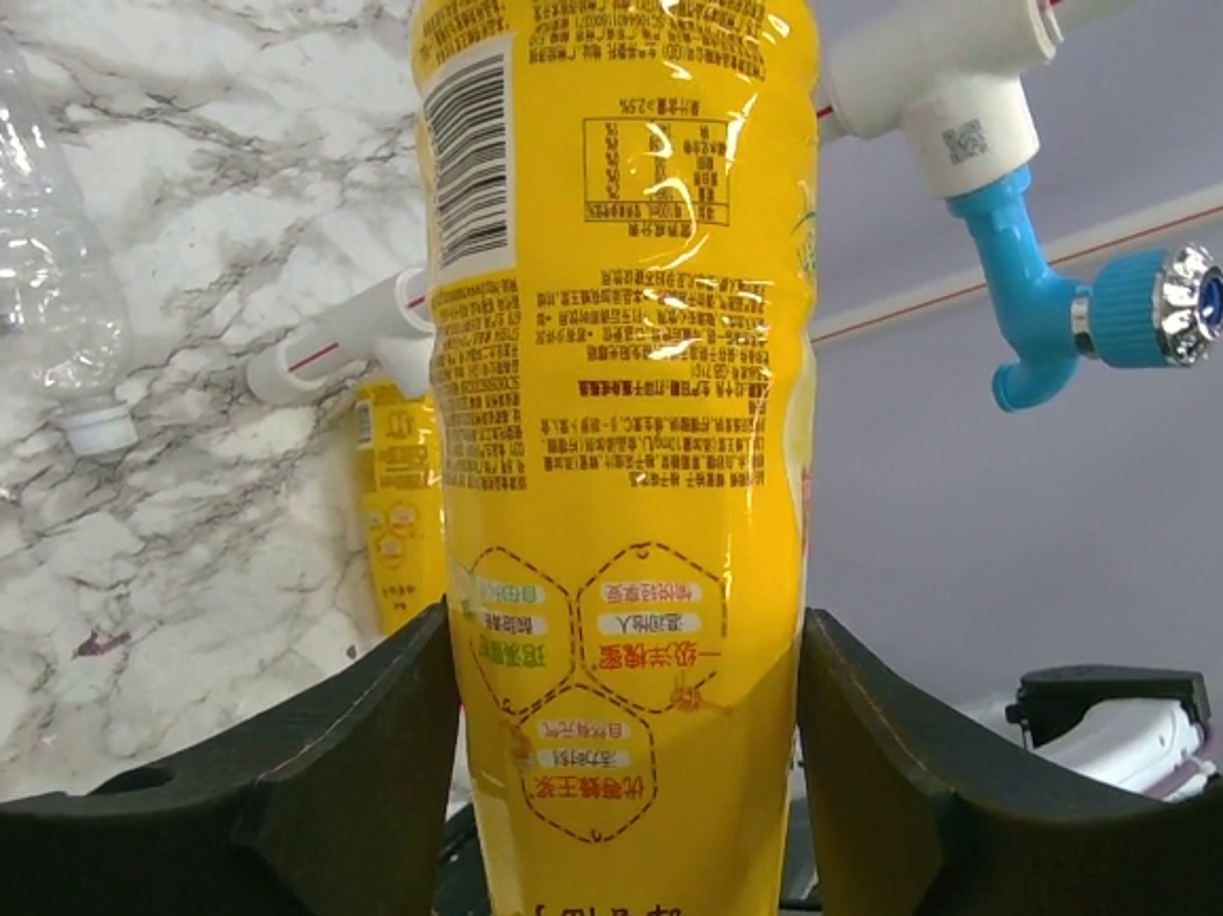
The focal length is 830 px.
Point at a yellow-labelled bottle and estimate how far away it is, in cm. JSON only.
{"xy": [621, 424], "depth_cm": 10.9}
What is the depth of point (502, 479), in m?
0.11
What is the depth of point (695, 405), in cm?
11.0
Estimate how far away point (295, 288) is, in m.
0.56
